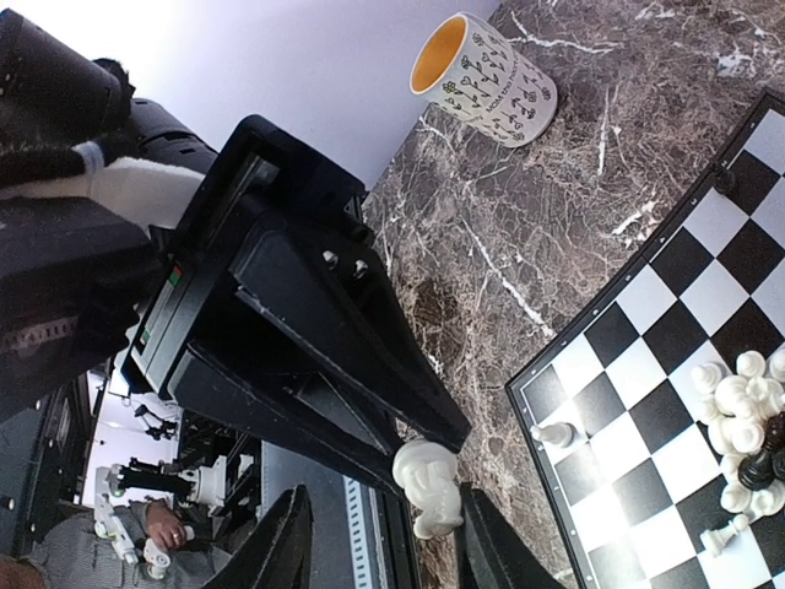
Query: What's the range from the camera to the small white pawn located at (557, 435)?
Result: Approximately 23.7 cm.
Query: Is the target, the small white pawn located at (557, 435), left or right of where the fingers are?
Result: Right, that's it.
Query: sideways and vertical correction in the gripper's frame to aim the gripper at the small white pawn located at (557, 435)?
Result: The gripper should go 10.9 cm to the right and 9.3 cm down.
